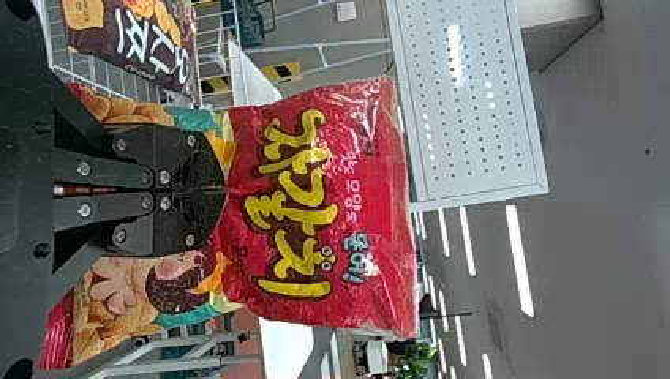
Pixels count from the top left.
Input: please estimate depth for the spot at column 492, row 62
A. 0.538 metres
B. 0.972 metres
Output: A
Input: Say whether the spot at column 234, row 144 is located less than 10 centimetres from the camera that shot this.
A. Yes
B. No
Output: B
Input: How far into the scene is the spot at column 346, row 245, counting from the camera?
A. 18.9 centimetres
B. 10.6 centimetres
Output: A
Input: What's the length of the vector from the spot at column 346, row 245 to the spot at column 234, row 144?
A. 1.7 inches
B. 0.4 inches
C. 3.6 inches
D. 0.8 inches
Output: C
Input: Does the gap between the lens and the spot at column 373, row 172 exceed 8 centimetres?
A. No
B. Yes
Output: B
